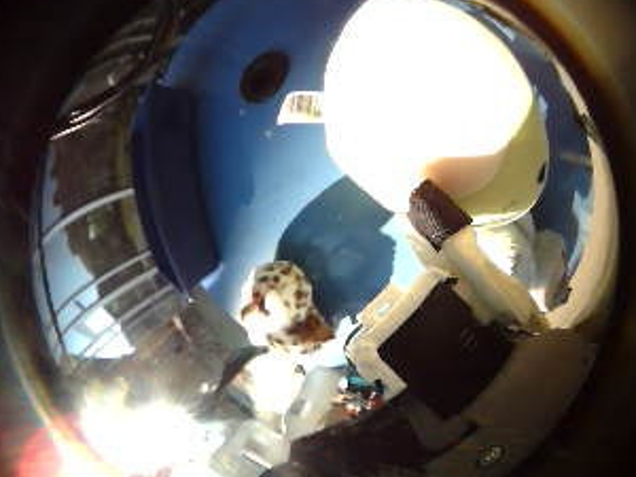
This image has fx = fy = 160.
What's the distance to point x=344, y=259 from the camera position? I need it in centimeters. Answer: 18.3 centimeters
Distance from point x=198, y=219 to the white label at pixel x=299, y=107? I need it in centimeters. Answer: 25.6 centimeters
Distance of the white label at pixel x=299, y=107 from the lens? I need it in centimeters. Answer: 10.0 centimeters
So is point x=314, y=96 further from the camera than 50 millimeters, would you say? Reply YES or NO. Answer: YES
